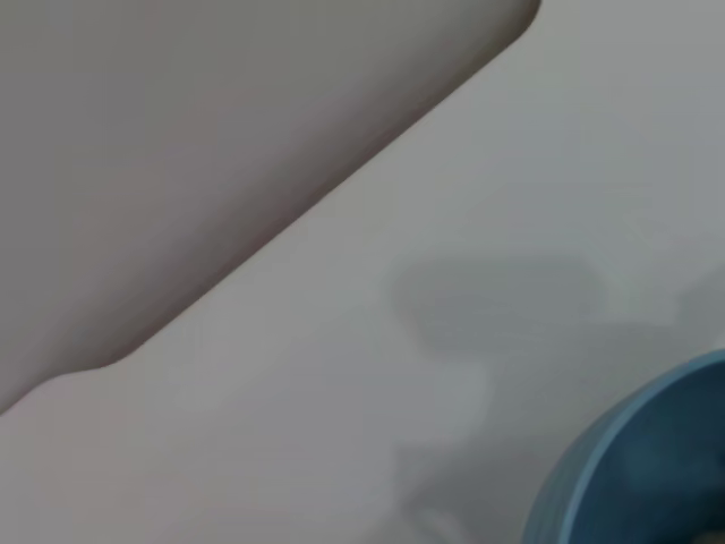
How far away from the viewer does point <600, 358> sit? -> 33.8 cm
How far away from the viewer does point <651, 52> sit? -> 39.4 cm
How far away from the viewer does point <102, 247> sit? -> 38.8 cm
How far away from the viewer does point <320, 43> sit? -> 37.8 cm
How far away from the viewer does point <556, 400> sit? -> 33.6 cm
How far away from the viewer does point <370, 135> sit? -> 45.7 cm
